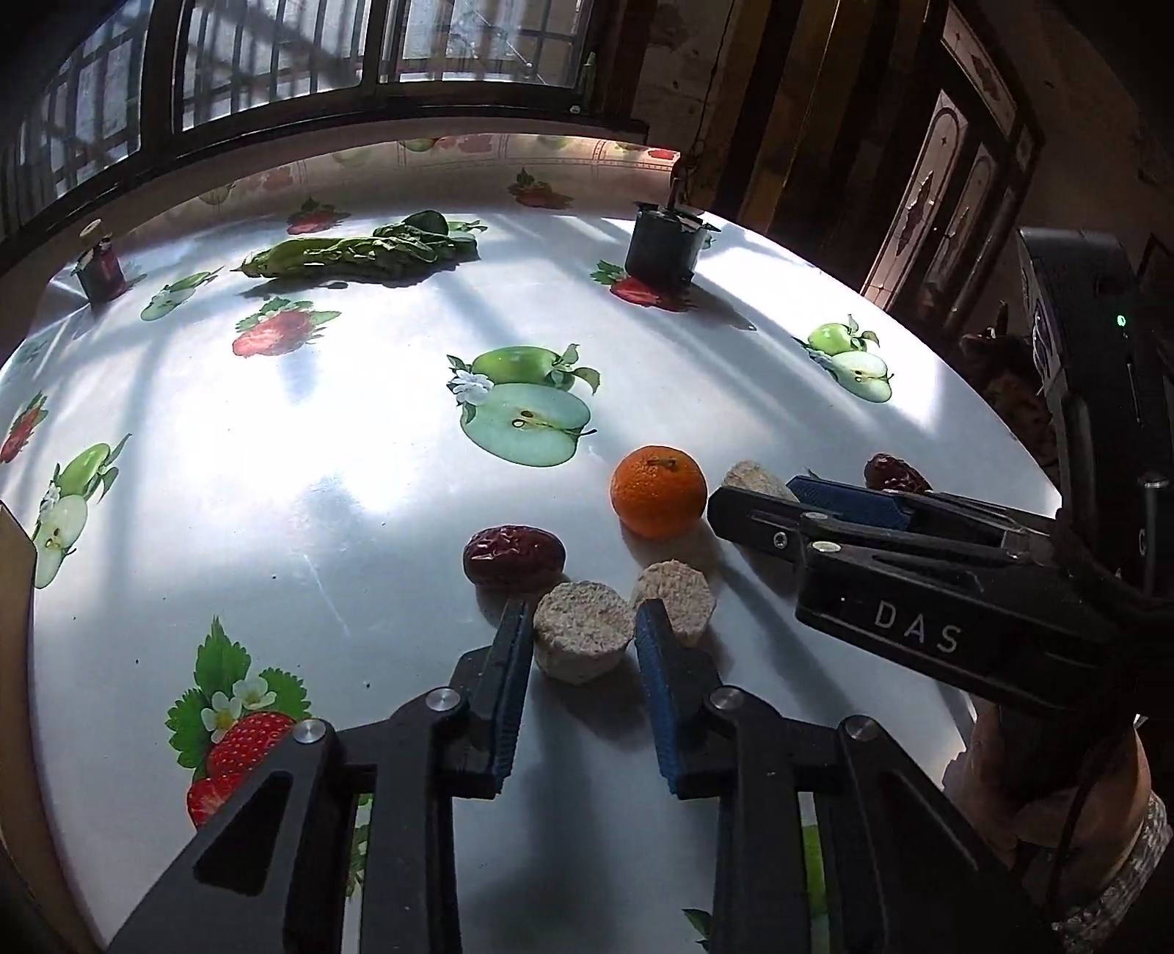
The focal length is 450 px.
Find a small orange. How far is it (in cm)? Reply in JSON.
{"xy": [658, 485], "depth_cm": 15.2}
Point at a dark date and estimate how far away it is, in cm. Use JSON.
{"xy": [503, 558], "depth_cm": 13.3}
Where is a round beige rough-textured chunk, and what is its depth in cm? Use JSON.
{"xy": [585, 624], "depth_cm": 11.9}
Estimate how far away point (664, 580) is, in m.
0.14
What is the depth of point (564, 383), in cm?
22.1
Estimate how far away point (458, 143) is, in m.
0.39
